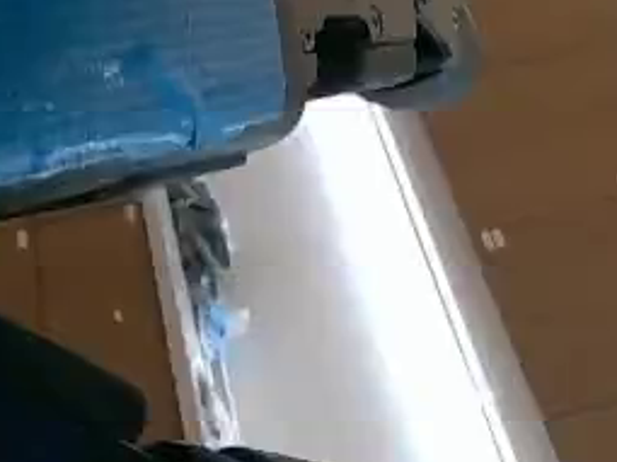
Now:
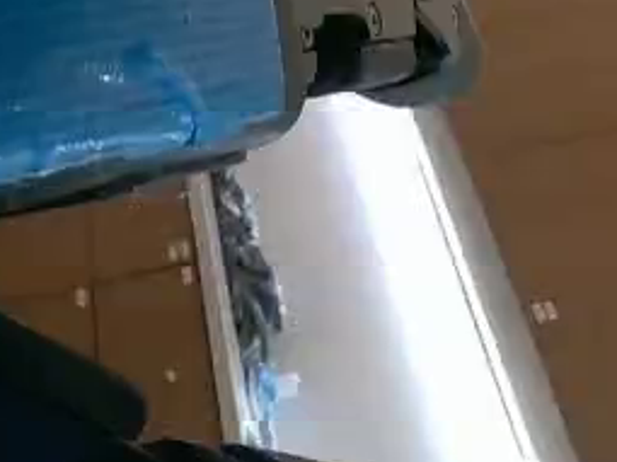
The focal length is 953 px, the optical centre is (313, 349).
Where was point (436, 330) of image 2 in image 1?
[386, 262]
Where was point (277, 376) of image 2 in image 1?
[226, 312]
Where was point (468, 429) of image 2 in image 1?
[420, 360]
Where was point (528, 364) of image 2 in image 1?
[478, 292]
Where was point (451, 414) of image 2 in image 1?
[403, 346]
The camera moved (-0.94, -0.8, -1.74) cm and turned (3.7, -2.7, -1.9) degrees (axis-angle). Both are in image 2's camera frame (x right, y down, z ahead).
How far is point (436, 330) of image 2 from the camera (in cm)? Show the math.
Match in image 1: (386, 262)
Lens distortion: small
Corrected for the turn = (386, 262) rotated by (-3.7, 2.7, 1.9) degrees = (433, 327)
Parallax in x = 433 - 436 = -3 px, too small to triangulate
Depth ~ 247.1 cm
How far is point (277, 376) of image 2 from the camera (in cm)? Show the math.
Match in image 1: (226, 312)
Lens distortion: small
Corrected for the turn = (226, 312) rotated by (-3.7, 2.7, 1.9) degrees = (271, 371)
Parallax in x = 271 - 277 = -6 px, too small to triangulate
Depth ~ 245.9 cm
